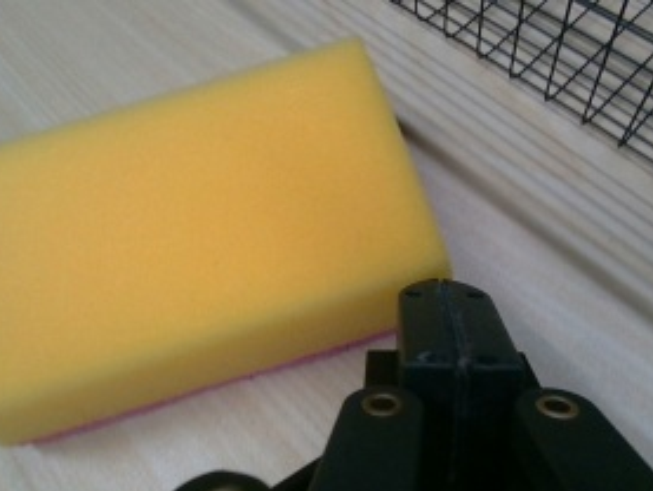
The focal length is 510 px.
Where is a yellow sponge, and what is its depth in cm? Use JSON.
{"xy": [192, 237], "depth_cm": 11.1}
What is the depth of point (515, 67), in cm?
15.8
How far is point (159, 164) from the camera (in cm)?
12.0
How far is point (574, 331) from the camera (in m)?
0.12
